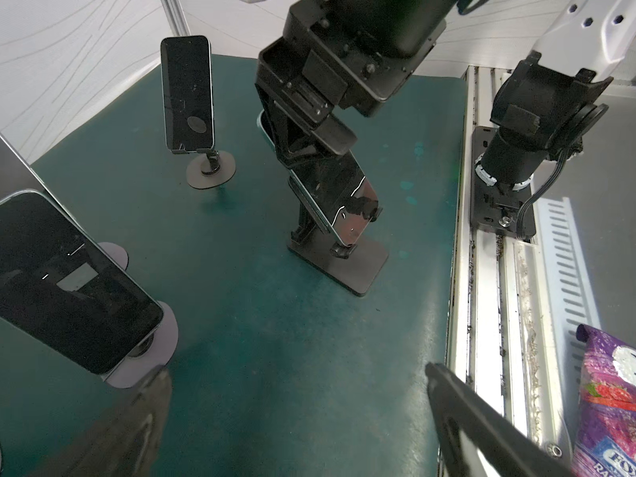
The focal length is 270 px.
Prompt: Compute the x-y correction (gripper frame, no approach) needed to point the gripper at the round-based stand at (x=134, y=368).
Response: Left: 17.0cm; down: 15.7cm.

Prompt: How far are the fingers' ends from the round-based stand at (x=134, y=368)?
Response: 26.3cm.

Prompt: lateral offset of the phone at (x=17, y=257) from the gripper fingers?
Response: Left: 19.1cm.

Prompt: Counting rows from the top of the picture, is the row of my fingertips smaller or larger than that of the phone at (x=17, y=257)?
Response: Larger.

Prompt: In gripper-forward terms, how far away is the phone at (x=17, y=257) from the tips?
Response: 9.2cm.

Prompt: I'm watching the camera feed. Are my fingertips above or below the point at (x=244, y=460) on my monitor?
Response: Above.

